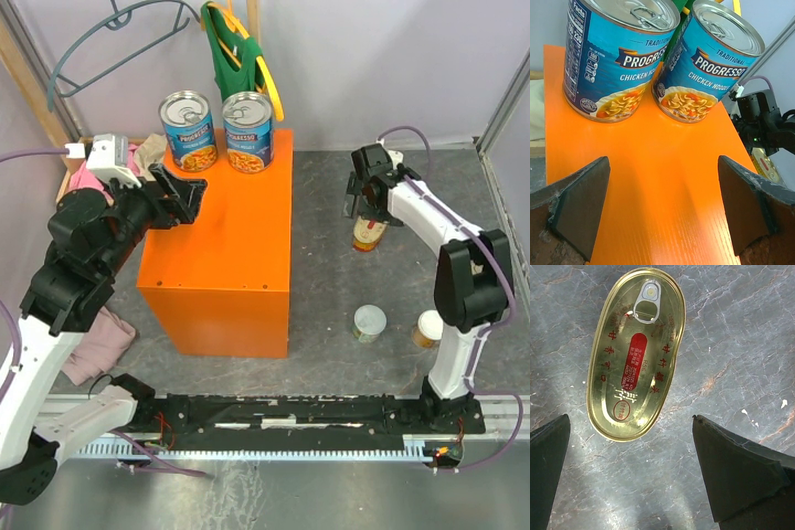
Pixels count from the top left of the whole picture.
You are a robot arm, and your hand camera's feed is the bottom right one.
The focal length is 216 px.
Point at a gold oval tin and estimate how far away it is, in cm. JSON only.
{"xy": [636, 353], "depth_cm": 18.4}
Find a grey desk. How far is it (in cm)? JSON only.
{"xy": [744, 348], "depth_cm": 22.8}
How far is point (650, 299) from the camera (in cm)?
16.9
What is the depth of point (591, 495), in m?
0.27
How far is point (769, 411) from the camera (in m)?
0.25
